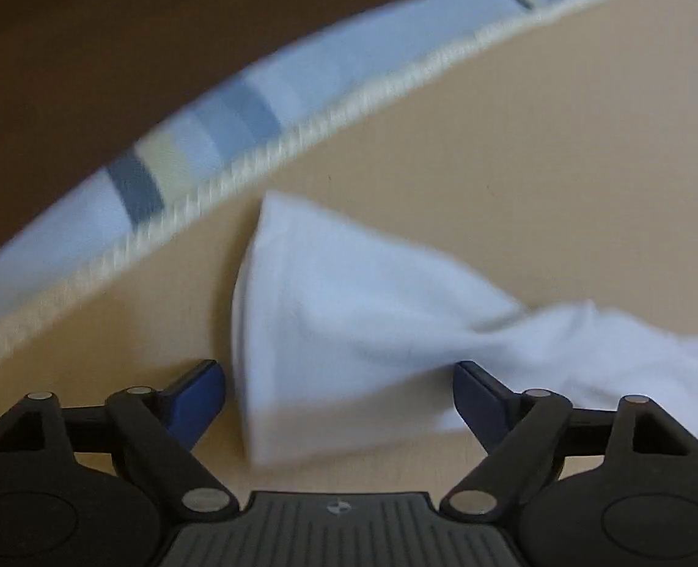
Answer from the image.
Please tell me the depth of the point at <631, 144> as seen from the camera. 27.5 cm
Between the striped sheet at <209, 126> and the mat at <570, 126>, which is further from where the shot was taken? the mat
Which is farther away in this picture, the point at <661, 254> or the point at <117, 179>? the point at <661, 254>
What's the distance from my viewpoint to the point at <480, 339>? 17.3 cm
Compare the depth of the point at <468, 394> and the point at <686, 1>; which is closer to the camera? the point at <468, 394>
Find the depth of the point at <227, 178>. 17.0 cm
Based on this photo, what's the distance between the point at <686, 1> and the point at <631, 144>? 48.6 cm
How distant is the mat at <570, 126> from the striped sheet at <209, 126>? 21.6 cm
